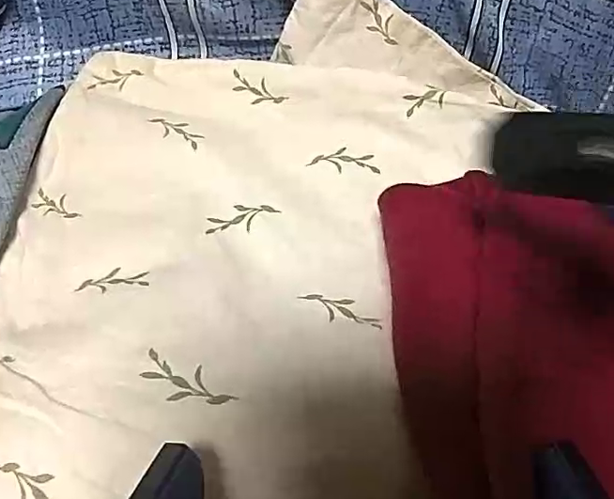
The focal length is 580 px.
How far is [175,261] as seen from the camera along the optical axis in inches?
7.21

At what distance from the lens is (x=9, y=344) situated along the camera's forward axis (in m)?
0.159

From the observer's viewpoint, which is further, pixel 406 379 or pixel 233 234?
pixel 233 234

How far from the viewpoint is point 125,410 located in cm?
13.4

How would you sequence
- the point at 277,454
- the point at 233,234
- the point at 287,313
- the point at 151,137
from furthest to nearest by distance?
1. the point at 151,137
2. the point at 233,234
3. the point at 287,313
4. the point at 277,454

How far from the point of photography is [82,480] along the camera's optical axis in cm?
12.2

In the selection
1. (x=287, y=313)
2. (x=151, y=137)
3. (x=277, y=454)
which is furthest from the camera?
(x=151, y=137)

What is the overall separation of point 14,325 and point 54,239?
0.038 m

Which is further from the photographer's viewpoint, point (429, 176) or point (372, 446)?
point (429, 176)

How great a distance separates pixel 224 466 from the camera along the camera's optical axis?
5.10 inches

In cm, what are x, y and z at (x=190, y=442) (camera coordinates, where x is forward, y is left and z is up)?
(13.0, 2.8, -4.5)

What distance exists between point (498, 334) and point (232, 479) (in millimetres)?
74

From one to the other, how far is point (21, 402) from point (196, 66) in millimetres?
170

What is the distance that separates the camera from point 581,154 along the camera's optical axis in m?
0.098

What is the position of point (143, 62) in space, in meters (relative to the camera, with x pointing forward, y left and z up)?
(0.254, 0.077, 0.088)

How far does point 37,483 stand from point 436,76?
212 mm

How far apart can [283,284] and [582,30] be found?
0.187m

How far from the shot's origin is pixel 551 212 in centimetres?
15.5

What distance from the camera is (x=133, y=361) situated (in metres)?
0.146

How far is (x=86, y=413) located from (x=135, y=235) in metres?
0.076

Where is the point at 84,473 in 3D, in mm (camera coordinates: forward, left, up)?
(123, 54, -51)

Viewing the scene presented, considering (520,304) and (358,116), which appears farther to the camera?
(358,116)

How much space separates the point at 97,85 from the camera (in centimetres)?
24.3
